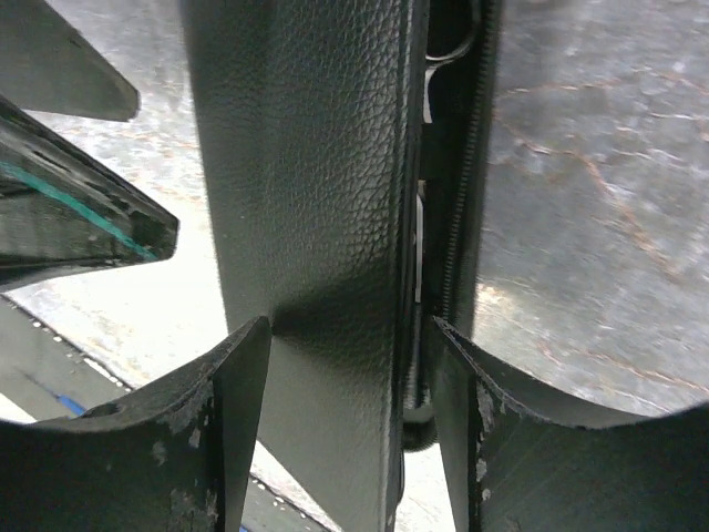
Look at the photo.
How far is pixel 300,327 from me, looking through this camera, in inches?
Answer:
5.7 in.
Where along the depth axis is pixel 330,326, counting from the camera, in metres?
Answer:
0.135 m.
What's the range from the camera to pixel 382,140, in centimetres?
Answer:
10.9 cm.
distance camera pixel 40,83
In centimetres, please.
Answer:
15.0 cm.
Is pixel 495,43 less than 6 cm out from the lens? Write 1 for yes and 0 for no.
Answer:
0
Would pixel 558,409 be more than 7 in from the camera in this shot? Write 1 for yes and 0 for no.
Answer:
0
